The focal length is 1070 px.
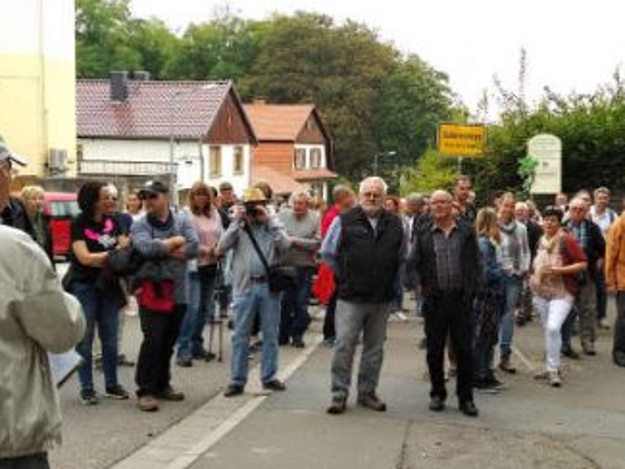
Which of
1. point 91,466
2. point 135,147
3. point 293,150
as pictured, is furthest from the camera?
point 293,150

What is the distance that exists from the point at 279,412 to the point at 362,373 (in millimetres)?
849

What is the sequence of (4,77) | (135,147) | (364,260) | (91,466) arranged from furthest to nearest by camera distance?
1. (135,147)
2. (4,77)
3. (364,260)
4. (91,466)

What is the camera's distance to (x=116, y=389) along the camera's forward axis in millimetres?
10038

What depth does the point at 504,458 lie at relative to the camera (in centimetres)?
769

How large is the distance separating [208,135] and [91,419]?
48.2 metres

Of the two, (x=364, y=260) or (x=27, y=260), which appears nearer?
(x=27, y=260)

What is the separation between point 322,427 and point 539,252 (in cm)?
425

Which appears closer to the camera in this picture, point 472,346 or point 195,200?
point 472,346

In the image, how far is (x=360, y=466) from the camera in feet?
24.2

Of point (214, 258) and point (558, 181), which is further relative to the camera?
point (558, 181)

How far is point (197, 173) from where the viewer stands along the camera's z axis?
187ft

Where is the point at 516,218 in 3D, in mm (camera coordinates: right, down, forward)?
(2506, -204, 13056)

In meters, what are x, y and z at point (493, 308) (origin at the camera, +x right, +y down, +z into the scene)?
(1.79, 0.73, 10.52)

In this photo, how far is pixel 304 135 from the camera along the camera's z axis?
244 ft

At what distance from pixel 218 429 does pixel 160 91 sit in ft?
175

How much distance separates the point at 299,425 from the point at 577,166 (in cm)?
1457

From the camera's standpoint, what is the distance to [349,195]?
12391 millimetres

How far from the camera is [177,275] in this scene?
9.73 m

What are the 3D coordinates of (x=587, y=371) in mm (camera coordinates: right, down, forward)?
(3046, 1527, 11655)

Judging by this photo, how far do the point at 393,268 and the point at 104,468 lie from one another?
312 cm

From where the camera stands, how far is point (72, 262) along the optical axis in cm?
991

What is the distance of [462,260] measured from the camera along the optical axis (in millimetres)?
9322
